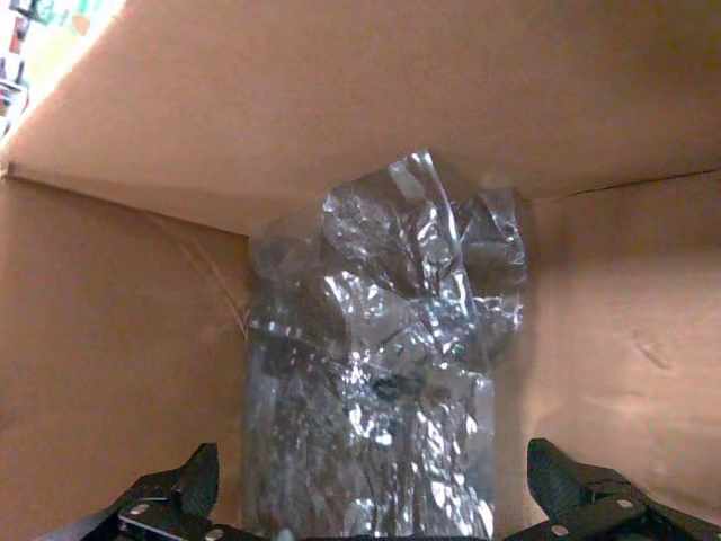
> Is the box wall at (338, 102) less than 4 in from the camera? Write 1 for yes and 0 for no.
0
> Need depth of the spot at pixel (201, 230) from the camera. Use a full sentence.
The spot at pixel (201, 230) lies at roughly 9.9 in from the camera.
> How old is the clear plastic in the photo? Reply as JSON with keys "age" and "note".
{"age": null, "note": "can't tell from the photo"}
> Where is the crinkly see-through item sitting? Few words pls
Inside a brown cardboard box
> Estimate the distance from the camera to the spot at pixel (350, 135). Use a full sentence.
The distance from the camera to the spot at pixel (350, 135) is 5.7 in.
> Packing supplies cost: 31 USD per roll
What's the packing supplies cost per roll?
It's 31 USD per roll.
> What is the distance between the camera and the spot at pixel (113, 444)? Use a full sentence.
The estimated depth of the spot at pixel (113, 444) from the camera is 8.2 in.
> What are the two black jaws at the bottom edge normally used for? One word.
Gripping
